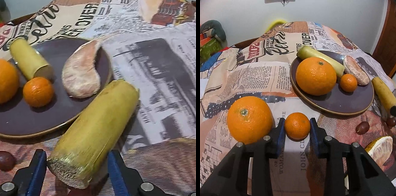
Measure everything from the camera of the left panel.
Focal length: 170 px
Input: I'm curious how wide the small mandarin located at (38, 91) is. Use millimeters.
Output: 38 mm
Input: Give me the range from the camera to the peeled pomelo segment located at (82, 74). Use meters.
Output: 0.194 m
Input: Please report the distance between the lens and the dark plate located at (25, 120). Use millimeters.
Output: 202 mm
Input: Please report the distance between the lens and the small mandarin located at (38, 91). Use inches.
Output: 7.5 in
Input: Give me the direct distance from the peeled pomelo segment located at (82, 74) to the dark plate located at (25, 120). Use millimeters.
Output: 87 mm
